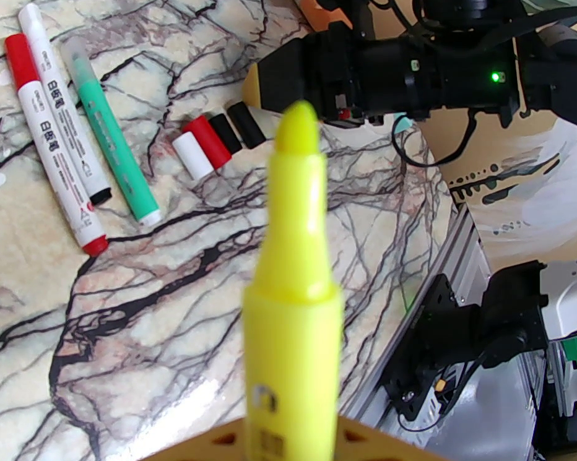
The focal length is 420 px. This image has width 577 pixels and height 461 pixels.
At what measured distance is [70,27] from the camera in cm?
22.6

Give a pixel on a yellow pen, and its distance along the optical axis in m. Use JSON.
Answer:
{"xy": [293, 270], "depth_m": 0.050}

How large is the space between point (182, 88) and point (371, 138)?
0.25 m

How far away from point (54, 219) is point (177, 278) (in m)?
0.08

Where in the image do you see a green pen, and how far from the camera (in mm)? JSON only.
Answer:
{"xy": [113, 153], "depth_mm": 223}

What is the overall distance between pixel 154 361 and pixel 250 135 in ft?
0.59

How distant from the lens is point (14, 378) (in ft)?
0.52

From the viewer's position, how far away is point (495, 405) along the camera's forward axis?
561mm

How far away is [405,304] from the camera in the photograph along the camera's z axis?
0.43 meters

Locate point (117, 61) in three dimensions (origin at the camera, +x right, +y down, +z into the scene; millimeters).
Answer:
(-118, -117, 250)

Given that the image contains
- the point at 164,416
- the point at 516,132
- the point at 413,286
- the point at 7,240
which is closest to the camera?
the point at 7,240

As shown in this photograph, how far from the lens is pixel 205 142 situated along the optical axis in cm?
27.2

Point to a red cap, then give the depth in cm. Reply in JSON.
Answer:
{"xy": [21, 62], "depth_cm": 18.3}

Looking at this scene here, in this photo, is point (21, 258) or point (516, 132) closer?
point (21, 258)

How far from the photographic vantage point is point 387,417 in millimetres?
353

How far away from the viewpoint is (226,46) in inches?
13.20

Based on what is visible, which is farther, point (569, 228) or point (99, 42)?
point (569, 228)

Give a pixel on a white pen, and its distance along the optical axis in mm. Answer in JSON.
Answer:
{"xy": [60, 120], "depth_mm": 199}

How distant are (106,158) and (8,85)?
81 millimetres

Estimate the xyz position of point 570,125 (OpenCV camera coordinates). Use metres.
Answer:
(0.439, -0.162, 0.510)

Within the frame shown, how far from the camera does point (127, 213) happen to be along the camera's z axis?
231mm
